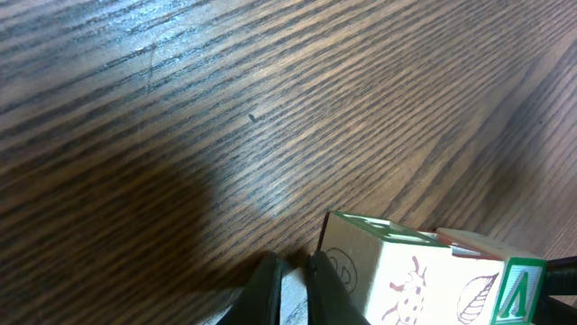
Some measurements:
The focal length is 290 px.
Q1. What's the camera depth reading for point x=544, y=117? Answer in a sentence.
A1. From where the picture was taken, point x=544, y=117 is about 16.1 centimeters away.

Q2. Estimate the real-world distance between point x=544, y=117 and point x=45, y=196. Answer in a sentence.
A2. Measured point to point, point x=544, y=117 and point x=45, y=196 are 22.2 centimeters apart.

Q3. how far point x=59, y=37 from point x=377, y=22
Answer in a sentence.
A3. The distance separating point x=59, y=37 and point x=377, y=22 is roughly 9.3 centimeters.

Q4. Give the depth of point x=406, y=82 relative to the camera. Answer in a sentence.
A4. Point x=406, y=82 appears at a camera distance of 11.2 centimeters.

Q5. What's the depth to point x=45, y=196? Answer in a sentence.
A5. The z-distance from the camera to point x=45, y=196 is 6.8 centimeters.

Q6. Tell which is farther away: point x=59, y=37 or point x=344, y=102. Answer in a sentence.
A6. Of point x=59, y=37 and point x=344, y=102, the more distant from the viewpoint is point x=344, y=102.

